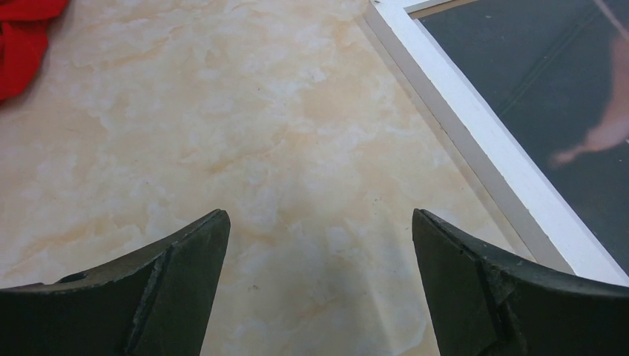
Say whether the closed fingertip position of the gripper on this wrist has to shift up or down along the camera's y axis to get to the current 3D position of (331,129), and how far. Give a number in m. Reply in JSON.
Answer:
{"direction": "up", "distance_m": 0.053}

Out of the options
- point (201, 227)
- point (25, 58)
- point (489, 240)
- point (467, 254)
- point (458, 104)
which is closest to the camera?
point (467, 254)

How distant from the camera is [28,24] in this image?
0.245 m

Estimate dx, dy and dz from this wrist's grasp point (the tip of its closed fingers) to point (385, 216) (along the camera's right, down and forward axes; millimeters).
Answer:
(40, 5, 47)

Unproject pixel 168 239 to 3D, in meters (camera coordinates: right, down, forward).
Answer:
(-0.051, 0.021, 0.108)

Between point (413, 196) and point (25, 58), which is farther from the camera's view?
point (25, 58)

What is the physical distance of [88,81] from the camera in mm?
248

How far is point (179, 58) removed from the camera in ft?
0.847

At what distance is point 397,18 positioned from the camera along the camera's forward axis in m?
0.249

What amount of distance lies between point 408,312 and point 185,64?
0.240 meters

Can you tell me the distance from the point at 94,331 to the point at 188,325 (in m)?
0.047

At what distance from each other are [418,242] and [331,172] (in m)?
0.084

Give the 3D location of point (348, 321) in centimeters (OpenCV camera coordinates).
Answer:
(1.5, 7.6, 17.0)

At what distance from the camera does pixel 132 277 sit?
7.6cm

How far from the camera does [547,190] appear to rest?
0.610 feet

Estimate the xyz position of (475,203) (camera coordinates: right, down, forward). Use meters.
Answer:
(0.097, 0.016, 0.199)

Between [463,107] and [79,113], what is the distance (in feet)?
0.900

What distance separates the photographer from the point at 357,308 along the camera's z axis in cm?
17.3

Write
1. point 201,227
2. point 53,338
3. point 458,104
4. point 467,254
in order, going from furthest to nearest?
point 458,104 > point 201,227 > point 467,254 > point 53,338

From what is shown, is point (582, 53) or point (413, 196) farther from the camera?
point (582, 53)

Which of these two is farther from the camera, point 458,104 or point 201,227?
point 458,104

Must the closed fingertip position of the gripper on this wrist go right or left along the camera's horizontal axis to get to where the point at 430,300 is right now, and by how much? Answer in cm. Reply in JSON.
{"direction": "right", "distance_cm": 4.4}

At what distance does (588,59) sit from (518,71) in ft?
0.184

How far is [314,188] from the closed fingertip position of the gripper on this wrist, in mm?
57

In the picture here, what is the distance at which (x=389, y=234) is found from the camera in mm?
191

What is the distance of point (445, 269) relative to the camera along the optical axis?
0.110m

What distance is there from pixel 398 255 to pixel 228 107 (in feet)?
0.515
